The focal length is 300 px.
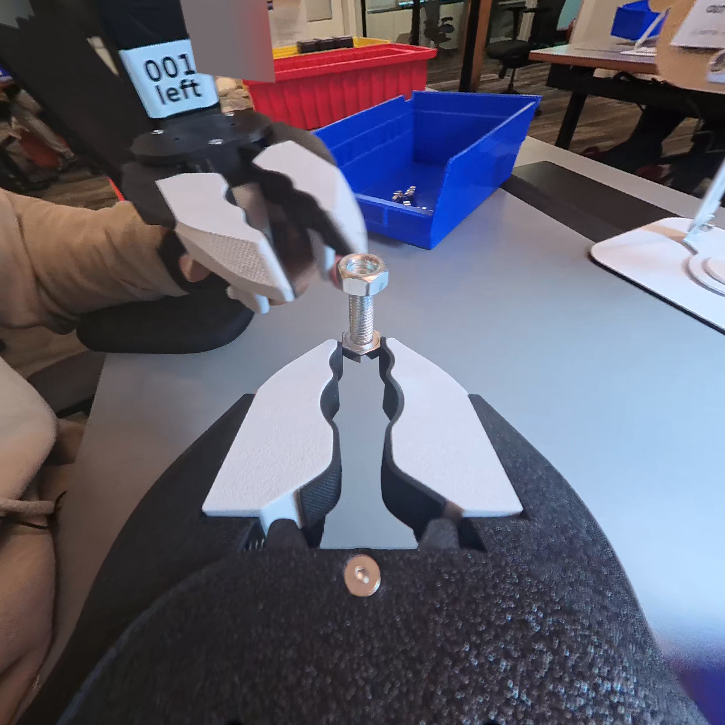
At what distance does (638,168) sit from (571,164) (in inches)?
69.86

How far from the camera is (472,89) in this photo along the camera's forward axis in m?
2.929

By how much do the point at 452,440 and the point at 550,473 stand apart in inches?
0.90

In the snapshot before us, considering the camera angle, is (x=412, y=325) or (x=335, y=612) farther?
(x=412, y=325)

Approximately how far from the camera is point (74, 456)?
25.6cm

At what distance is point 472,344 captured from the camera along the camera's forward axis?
279mm

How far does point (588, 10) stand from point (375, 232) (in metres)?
5.301

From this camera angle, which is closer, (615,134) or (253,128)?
(253,128)

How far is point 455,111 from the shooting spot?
502 mm

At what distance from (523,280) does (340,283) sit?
296 mm

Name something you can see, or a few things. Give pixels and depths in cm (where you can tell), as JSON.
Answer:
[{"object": "big blue bin", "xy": [439, 168]}, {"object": "single red crate", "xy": [341, 82], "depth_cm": 65.3}]

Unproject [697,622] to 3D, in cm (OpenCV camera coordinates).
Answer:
(16.5, 12.8, 15.0)

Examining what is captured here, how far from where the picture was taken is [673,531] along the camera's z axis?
17.5 centimetres

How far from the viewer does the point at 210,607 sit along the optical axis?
4.6 cm

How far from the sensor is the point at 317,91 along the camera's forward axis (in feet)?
2.139

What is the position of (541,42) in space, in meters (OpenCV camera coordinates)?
(1.716, -3.072, 2.920)

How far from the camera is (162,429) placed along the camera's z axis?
24.6 centimetres

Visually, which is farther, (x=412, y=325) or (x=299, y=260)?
(x=412, y=325)
